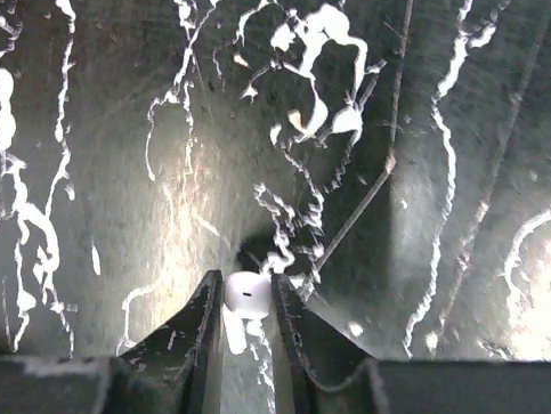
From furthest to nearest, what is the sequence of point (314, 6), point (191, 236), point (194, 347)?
point (191, 236), point (314, 6), point (194, 347)

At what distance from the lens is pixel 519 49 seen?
0.138 metres

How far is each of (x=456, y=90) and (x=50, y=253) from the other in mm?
159

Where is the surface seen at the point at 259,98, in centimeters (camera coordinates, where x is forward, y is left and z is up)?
(15.1, 0.5, 3.6)

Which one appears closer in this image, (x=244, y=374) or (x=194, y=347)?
(x=194, y=347)

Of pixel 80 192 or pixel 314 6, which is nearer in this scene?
pixel 314 6

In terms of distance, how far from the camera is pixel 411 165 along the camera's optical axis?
0.149 metres

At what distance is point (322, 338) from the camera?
0.090 m

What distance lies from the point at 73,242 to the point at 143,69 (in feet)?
0.236

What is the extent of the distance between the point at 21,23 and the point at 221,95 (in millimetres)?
78

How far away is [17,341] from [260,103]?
14.4 cm

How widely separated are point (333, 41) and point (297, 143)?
0.111 ft

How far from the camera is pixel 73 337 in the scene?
17.9cm

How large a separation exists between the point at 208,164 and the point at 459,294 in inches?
3.85

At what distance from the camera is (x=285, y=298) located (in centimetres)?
11.7

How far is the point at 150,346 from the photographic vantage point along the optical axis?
8.5 centimetres

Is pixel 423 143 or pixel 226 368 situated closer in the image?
pixel 423 143

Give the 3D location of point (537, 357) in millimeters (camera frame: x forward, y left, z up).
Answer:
(155, -91, -52)

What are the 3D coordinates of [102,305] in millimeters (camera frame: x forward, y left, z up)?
(174, 70, -39)

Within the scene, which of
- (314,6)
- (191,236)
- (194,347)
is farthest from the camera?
(191,236)

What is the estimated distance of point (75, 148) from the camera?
16.3 centimetres

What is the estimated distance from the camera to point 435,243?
0.501 ft

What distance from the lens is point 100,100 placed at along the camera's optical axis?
6.23 inches
